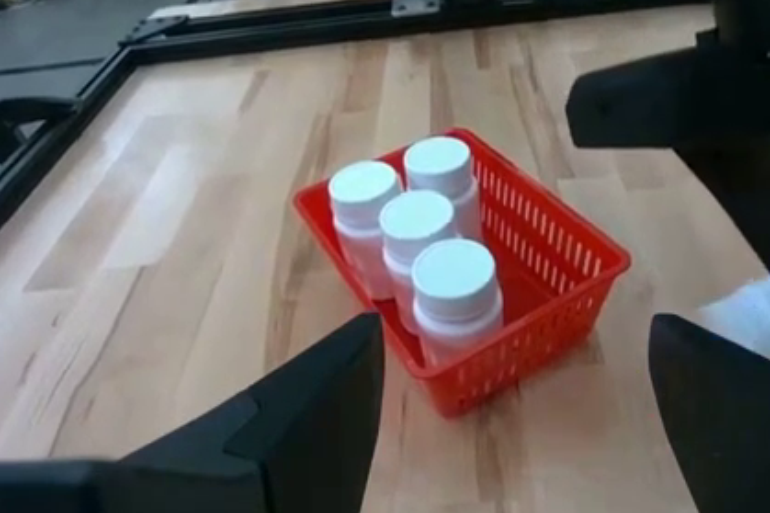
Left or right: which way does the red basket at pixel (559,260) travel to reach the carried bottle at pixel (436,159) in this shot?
Left
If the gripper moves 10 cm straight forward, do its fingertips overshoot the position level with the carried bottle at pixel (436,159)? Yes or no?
No
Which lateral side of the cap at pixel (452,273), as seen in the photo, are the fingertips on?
Right
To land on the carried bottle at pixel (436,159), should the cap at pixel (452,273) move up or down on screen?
Up
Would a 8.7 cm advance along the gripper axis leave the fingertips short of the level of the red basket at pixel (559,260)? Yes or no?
Yes
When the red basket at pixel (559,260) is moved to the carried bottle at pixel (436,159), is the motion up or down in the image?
Up
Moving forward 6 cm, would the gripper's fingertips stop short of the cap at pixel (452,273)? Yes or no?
Yes
